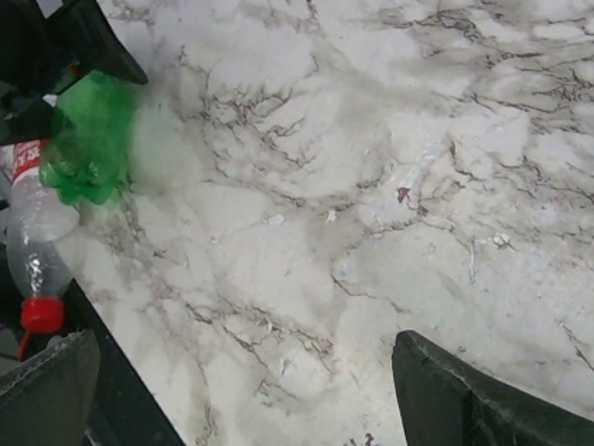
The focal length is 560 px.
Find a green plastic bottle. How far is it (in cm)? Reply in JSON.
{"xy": [85, 157], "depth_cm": 44.6}
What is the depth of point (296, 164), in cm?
36.2
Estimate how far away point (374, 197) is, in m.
0.32
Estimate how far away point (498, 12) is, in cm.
29.9
